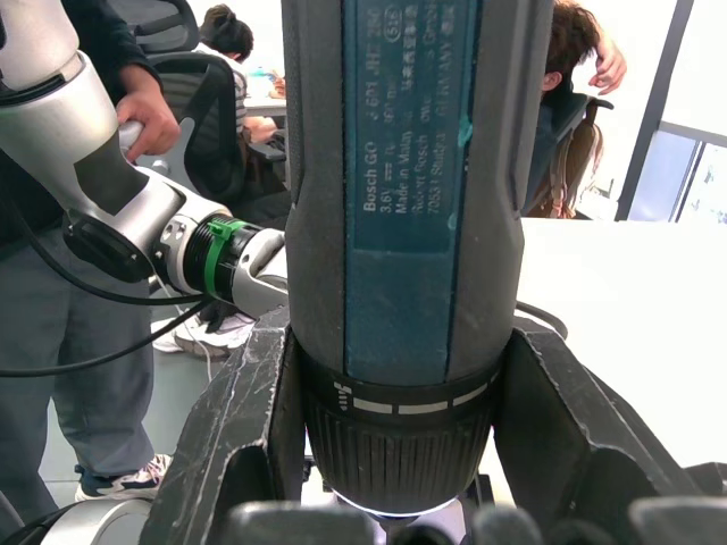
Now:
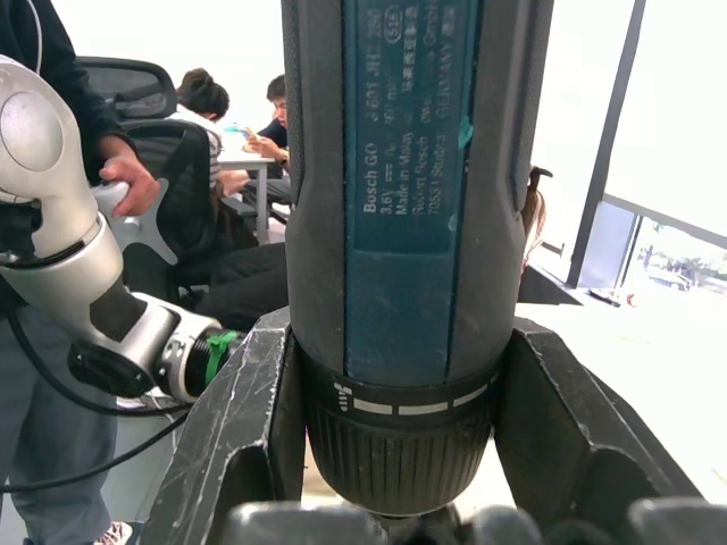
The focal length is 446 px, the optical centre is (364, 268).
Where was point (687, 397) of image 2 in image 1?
out of view
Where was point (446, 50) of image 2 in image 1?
on the gripper
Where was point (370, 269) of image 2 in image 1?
moved
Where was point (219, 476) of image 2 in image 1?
on the gripper
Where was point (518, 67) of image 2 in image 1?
on the gripper
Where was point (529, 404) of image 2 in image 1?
on the gripper
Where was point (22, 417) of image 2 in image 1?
[59, 343]
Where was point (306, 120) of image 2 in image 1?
on the gripper
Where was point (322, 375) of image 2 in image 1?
on the gripper
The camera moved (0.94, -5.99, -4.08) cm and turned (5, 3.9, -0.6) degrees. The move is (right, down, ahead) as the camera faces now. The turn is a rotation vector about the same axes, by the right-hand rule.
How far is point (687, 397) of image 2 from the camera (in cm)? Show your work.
In image 1: out of view, so can't triangulate
Depth: about 45.7 cm
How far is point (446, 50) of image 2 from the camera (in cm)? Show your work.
In image 1: it moves with the camera, so can't triangulate
Depth: about 5.4 cm
